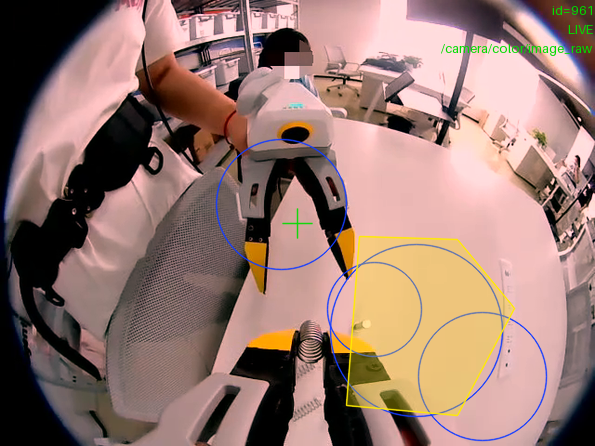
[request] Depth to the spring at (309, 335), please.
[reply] 10.4 cm
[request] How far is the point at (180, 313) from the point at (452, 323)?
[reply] 46.9 cm
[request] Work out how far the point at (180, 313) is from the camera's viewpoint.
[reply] 24.9 cm
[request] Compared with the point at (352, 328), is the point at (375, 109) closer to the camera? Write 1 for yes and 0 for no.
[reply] 0
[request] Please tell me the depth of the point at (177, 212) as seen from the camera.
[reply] 24.7 cm
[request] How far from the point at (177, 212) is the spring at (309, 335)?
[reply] 25.6 cm
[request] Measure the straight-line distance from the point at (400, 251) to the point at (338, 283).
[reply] 13.8 cm
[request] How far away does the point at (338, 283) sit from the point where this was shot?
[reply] 31.7 cm
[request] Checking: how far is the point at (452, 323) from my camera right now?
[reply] 26.4 cm
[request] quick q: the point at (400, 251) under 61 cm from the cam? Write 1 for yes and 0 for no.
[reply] 1
